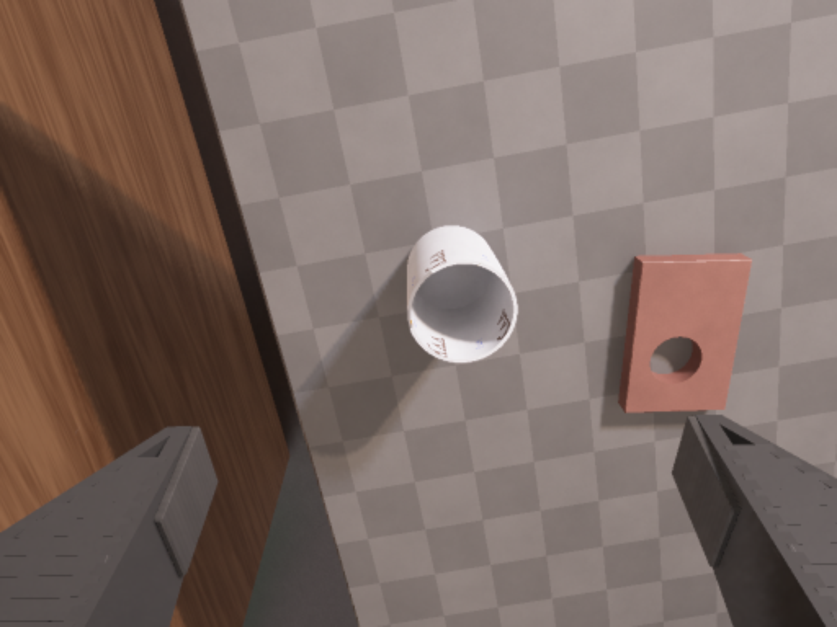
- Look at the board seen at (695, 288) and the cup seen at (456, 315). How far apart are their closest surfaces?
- 0.086m.
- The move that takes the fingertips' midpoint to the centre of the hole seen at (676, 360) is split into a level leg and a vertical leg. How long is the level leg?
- 0.196m.
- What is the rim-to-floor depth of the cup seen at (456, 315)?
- 0.071m.
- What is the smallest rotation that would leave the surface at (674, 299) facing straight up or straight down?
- 0°.
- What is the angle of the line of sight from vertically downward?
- 21°.
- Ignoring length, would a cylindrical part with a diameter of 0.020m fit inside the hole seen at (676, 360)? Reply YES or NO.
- YES.
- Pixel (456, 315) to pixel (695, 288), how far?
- 0.144m.
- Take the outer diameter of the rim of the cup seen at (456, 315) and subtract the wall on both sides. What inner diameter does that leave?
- 0.051m.
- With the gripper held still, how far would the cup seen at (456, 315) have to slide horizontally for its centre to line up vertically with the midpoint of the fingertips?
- 0.053m.
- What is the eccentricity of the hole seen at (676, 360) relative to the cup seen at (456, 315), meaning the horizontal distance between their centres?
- 0.153m.
